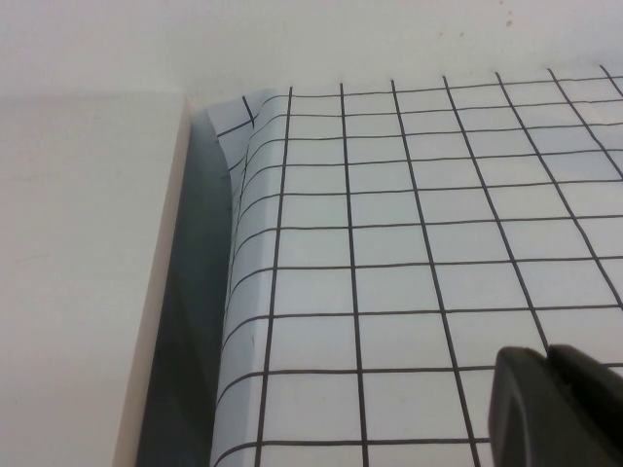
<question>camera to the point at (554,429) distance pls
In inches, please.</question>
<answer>Estimated at 3.2 in.</answer>
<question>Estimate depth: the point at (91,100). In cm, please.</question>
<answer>Close to 60.8 cm.</answer>
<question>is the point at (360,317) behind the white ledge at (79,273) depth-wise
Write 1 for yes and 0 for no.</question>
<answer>0</answer>
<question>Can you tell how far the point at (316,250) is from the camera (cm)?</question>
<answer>Approximately 39.5 cm.</answer>
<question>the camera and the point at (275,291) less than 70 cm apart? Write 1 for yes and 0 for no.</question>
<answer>1</answer>
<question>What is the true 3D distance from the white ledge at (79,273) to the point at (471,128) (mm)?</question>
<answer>Approximately 337 mm.</answer>
